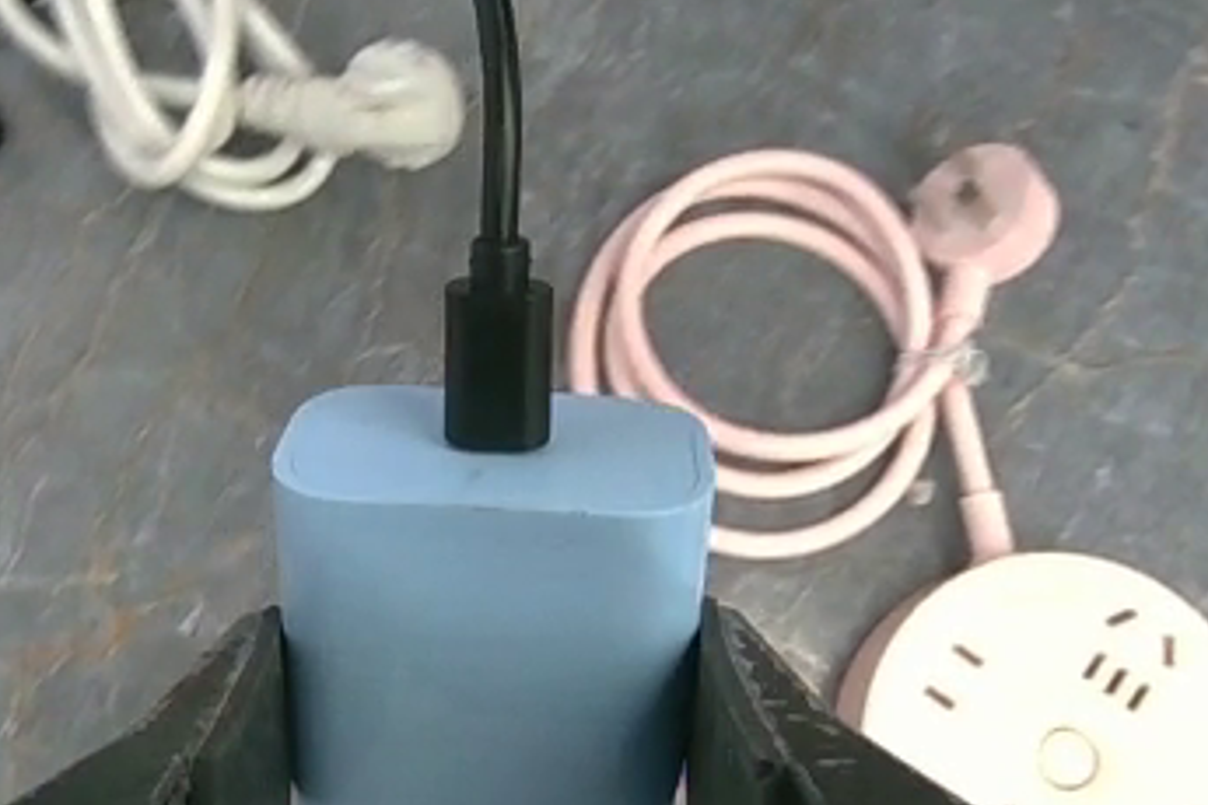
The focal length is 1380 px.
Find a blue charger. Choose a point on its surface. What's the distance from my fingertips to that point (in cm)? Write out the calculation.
Where the fingertips would meet: pixel (498, 646), depth ≈ 14.9 cm
Blue charger: pixel (488, 607), depth ≈ 12.9 cm
Ahead = object depth - fingertip depth = 12.9 - 14.9 = -2.0 cm
Right of the fingertips ≈ -0.1 cm
Down from the fingertips ≈ -0.6 cm
Distance = sqrt(ahead^2 + right^2 + down^2) = sqrt((-2.0)^2 + (-0.1)^2 + (-0.6)^2) = 2.1 cm
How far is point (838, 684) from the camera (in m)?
0.357
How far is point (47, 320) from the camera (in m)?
0.374
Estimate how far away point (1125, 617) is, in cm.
33.4
